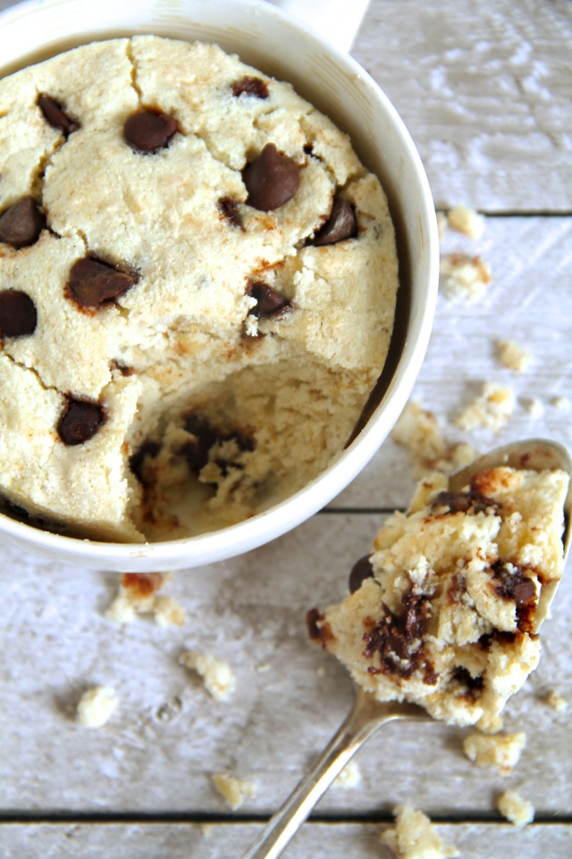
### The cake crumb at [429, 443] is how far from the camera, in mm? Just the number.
241

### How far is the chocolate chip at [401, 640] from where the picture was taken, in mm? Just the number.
213

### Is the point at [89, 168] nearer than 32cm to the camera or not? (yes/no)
yes

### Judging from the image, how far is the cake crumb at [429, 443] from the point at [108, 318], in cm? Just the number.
7.5

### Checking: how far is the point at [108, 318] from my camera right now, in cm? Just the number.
19.2

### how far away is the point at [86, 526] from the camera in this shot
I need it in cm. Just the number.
19.6

